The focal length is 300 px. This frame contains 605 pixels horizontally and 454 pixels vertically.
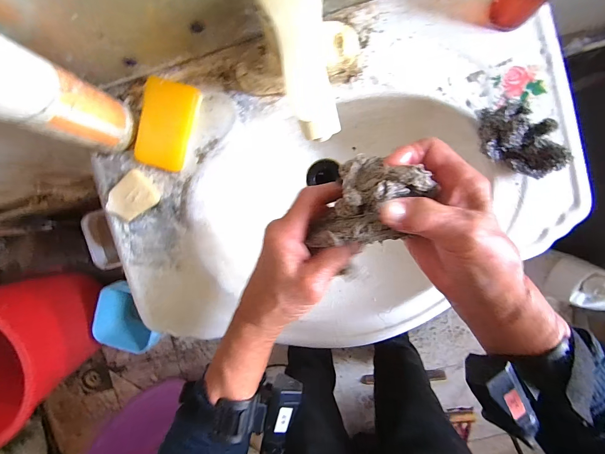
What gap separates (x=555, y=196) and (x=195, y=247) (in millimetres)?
452

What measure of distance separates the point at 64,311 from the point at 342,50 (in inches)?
41.97

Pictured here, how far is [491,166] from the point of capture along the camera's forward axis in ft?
1.201

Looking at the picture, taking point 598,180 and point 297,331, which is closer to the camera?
point 297,331

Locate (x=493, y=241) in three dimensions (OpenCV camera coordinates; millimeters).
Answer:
(138, 10, 214)

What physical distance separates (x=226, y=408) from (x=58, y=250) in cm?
132.6

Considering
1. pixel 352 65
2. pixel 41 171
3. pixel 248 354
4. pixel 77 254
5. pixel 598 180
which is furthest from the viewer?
pixel 77 254

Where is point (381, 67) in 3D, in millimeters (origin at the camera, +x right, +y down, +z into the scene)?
(93, -190, 352)

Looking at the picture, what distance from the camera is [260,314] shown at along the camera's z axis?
0.867 feet

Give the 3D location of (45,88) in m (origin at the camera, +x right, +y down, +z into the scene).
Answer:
(-0.220, -0.118, 0.253)

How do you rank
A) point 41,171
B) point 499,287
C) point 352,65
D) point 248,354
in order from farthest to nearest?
point 41,171, point 352,65, point 248,354, point 499,287

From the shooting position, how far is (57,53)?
279mm

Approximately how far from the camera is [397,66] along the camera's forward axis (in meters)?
0.353

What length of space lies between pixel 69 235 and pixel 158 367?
65.8 centimetres

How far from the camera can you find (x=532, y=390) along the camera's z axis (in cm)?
24.9

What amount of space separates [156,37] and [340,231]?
27.0cm

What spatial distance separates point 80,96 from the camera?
0.287 m

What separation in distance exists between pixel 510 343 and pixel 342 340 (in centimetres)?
19.2

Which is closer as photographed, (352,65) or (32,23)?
(32,23)

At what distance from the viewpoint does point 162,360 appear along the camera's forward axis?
1.239 m

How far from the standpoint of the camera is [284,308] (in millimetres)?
264

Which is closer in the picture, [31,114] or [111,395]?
[31,114]

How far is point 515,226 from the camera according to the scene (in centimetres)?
36.7
